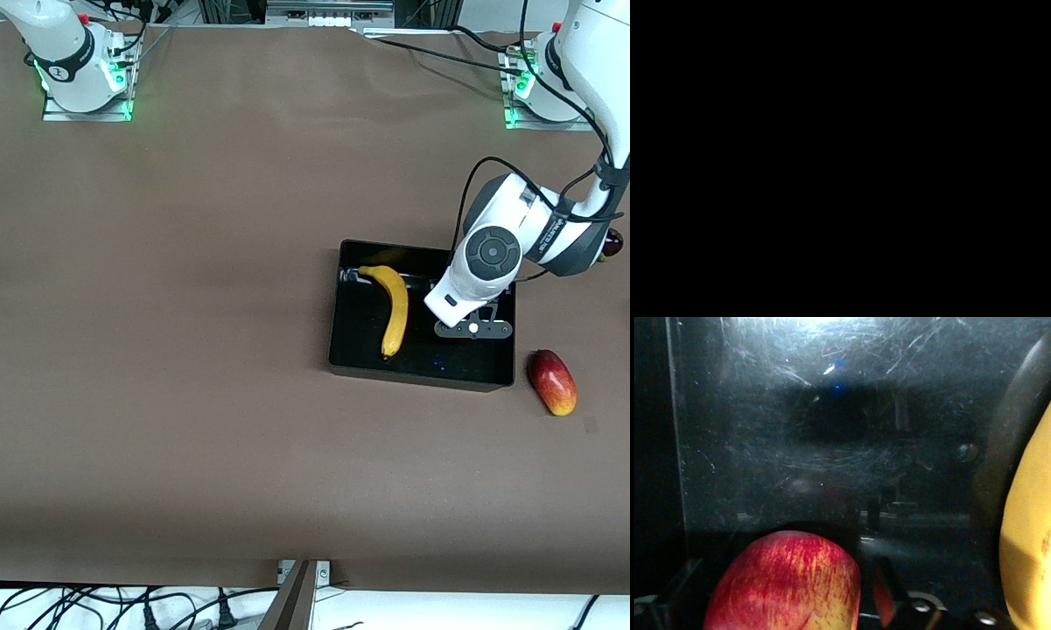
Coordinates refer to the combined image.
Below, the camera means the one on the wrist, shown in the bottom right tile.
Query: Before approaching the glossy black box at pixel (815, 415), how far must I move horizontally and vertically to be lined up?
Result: 1.3 centimeters to the right / 8.0 centimeters up.
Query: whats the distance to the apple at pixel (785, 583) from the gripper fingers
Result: ~3.4 centimeters.
